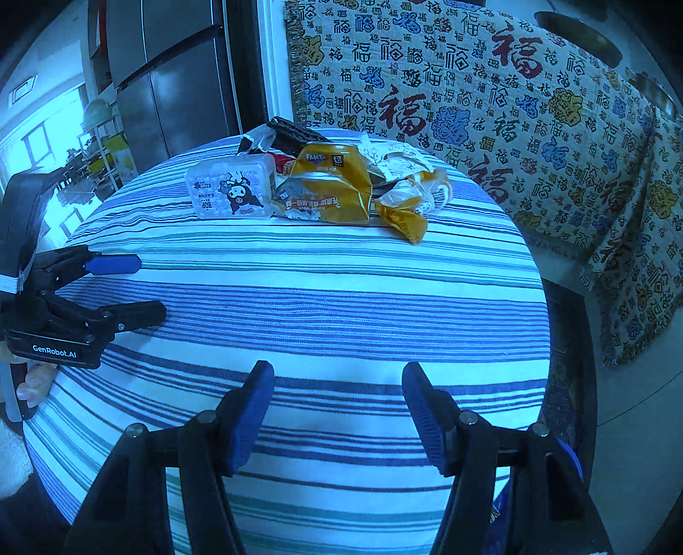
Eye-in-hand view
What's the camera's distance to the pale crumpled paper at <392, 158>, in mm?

247 mm.

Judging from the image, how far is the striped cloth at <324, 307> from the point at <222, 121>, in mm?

784 mm.

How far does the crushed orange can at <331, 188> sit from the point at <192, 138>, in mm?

855 mm.

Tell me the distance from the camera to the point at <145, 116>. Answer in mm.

668 mm.

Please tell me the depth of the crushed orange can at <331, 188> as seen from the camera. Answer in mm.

194 mm.

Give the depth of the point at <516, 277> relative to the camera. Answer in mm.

190 mm.

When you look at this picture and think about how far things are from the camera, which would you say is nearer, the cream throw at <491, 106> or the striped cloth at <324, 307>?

The striped cloth.

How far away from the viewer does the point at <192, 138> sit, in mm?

701 mm.

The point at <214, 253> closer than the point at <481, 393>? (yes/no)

No.

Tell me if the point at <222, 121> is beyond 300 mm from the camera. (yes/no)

Yes.

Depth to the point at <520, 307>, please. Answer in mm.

169 mm.

